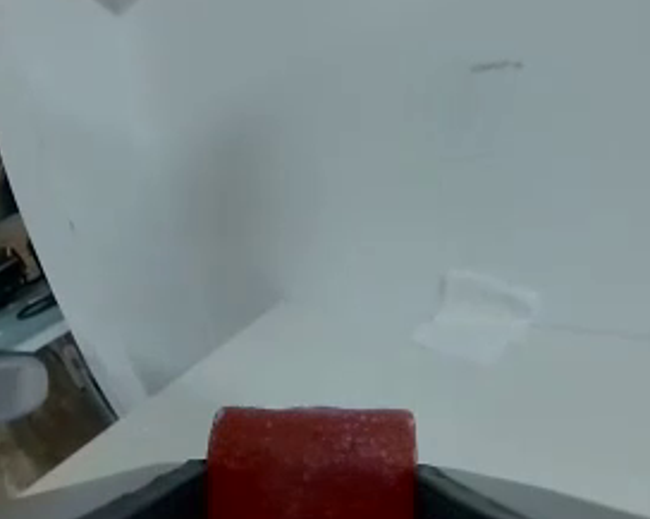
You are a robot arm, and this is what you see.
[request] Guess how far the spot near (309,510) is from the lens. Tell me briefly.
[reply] 8.0 cm.
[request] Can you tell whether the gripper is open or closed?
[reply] It's hard to tell, because only a red block-like part with dark pieces beside it shows at the bottom edge.
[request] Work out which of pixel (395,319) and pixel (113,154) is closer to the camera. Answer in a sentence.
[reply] Pixel (395,319) is closer to the camera.
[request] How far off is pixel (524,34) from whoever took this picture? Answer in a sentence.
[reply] It's roughly 27.4 cm from the lens.
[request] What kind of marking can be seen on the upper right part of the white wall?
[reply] A short dark smudge
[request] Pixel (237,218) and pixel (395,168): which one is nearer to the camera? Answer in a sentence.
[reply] That would be pixel (395,168).
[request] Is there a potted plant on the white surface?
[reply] No, there is no potted plant on the white surface.
